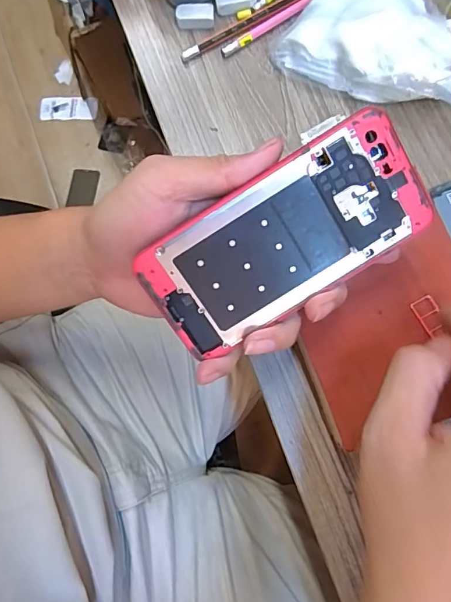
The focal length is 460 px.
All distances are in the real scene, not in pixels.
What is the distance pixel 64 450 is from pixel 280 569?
24.5cm

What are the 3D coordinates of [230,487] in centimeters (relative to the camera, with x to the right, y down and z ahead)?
(0.7, 19.6, 49.8)

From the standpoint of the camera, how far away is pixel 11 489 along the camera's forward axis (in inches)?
12.18

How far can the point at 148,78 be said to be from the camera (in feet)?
1.257

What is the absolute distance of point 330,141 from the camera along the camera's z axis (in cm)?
22.7

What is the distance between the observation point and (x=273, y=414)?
31.6 centimetres

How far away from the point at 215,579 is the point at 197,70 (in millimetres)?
447

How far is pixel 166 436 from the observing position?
0.453m

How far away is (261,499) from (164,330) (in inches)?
8.18

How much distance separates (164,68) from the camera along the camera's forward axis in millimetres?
379

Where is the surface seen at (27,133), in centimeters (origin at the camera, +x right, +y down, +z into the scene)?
(-53.0, -45.7, 124.3)

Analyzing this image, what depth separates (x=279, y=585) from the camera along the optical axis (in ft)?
1.451

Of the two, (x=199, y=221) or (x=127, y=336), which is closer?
(x=199, y=221)

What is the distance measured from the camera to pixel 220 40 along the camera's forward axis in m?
0.374

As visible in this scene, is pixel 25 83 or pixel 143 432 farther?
pixel 25 83

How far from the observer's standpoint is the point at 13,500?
308 millimetres

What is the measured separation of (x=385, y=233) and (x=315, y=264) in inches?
1.65

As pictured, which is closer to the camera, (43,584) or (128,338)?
(43,584)

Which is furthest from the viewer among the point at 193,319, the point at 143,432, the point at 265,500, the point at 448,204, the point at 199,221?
the point at 265,500

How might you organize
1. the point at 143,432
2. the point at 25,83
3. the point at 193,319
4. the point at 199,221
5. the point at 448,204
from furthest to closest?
1. the point at 25,83
2. the point at 143,432
3. the point at 448,204
4. the point at 193,319
5. the point at 199,221

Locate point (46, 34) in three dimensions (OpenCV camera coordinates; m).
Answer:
(-0.493, -0.741, 1.257)

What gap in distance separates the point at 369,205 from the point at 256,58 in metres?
0.207

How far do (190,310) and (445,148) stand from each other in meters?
0.244
